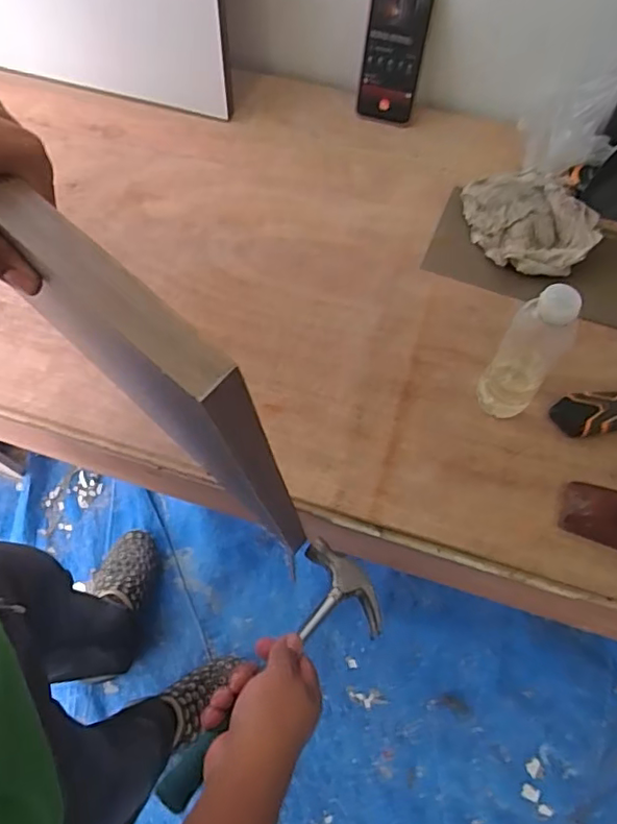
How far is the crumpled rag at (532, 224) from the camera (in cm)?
72.3
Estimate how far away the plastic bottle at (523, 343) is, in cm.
57.0
